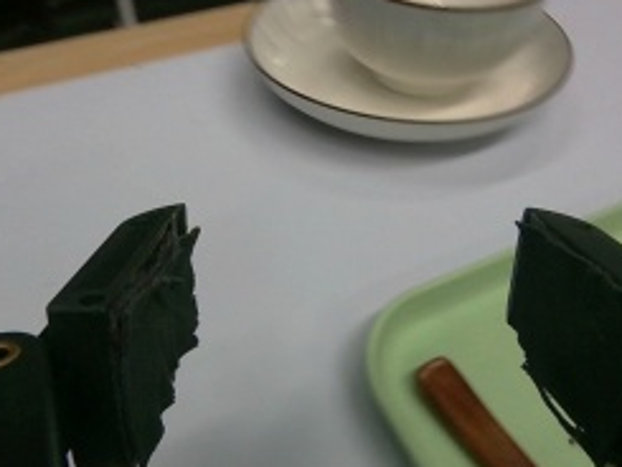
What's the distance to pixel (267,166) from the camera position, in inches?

Approximately 11.0 inches.

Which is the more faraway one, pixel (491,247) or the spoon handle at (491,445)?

It would be pixel (491,247).

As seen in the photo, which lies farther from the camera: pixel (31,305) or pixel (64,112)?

It would be pixel (64,112).

